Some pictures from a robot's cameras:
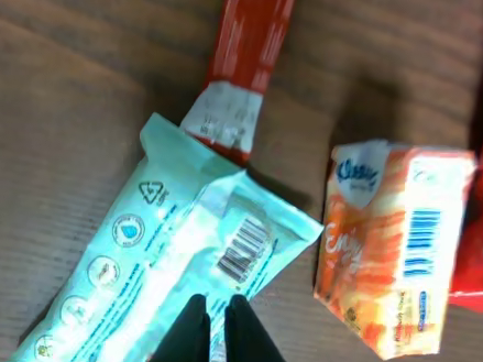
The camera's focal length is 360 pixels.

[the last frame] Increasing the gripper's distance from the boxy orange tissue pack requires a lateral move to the left.
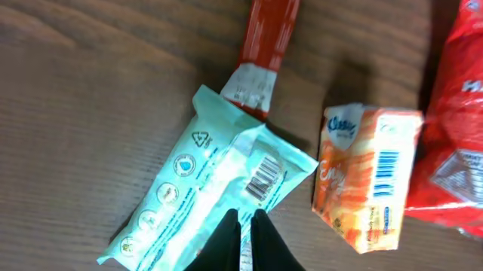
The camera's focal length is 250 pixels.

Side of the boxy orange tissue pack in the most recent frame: right.
